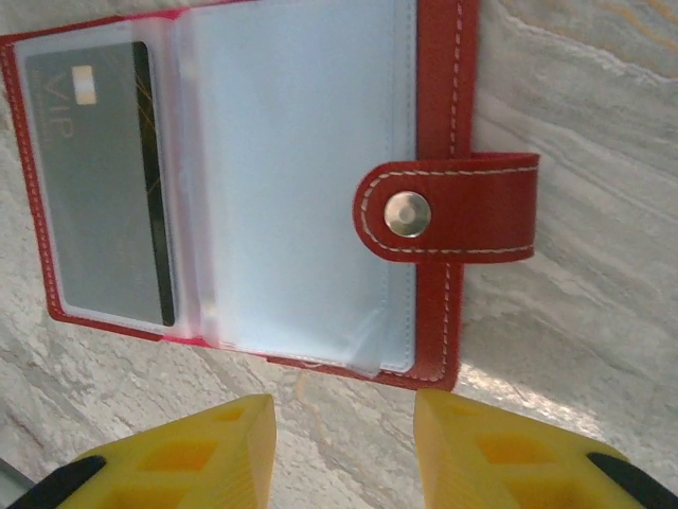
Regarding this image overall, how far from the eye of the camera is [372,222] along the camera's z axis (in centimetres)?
8.8

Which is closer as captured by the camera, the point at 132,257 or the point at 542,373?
the point at 542,373

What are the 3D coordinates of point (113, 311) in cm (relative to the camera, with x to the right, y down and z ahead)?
(-7.9, 2.0, 14.4)

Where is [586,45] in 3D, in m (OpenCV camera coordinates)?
(0.051, -0.044, 0.085)

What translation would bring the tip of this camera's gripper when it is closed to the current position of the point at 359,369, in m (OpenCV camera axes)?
(0.004, -0.004, 0.019)

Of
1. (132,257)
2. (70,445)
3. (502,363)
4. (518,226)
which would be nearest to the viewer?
(518,226)

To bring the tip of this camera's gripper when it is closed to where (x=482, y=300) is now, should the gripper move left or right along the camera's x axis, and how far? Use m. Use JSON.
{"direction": "right", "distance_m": 0.035}

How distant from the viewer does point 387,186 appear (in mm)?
87

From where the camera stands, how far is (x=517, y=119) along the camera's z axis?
93 millimetres

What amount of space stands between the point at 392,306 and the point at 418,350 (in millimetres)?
14

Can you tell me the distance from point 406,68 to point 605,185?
5.1 cm

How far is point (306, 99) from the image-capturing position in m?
0.107

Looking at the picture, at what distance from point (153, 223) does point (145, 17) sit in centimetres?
5.9

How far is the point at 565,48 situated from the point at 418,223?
4.9cm

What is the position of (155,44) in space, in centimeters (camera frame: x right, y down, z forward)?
(-5.2, -6.0, 11.6)

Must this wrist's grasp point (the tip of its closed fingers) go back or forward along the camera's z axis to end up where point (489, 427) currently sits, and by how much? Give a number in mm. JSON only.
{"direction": "back", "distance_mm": 21}

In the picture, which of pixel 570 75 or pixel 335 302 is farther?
pixel 335 302

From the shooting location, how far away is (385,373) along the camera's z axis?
115 millimetres

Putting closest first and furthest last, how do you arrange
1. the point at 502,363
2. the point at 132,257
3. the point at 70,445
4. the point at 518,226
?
the point at 518,226 → the point at 502,363 → the point at 132,257 → the point at 70,445

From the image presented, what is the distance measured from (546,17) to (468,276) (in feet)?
0.196

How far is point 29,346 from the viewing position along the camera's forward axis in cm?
18.8

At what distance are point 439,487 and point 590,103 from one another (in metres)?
0.083

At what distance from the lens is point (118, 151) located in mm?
126

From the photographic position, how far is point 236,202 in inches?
4.79

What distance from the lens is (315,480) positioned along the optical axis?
139mm

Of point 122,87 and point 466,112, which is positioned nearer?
point 466,112

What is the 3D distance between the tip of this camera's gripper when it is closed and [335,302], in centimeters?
3.0
